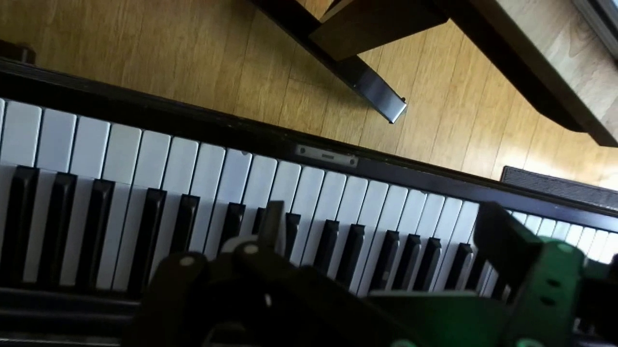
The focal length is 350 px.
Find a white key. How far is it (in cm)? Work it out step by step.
Location: (89, 147)
Edge pixels: (65, 285), (94, 119)
Size in pixels = √((94 - 65)² + (285 - 119)²) = 169 px
Actual size ≈ 14.2 cm
Distance from the camera = focal length · actual size / size in pixels = 350 · 14.2 / 169 = 29.4 cm
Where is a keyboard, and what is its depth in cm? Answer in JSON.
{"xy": [142, 175], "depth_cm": 29.7}
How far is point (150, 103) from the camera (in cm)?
31.2
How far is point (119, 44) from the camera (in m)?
0.90
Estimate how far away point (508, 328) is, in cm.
7.4
